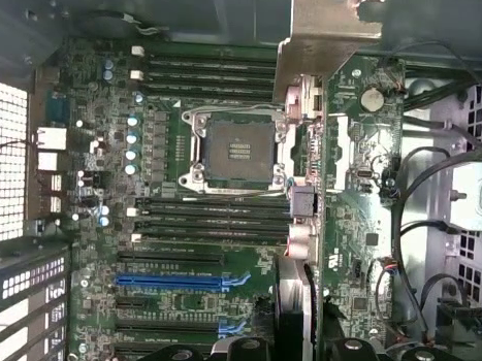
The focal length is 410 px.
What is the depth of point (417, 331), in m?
0.36
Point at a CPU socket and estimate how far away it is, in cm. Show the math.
Location: (241, 144)
Edge pixels: (191, 151), (290, 151)
Size in pixels = 290 - 191 = 99 px
True size ~ 8.5 cm
Depth = focal length * true size / size in pixels = 410 * 8.5 / 99 = 35.2 cm
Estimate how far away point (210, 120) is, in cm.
35.1
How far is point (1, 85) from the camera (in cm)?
27.7
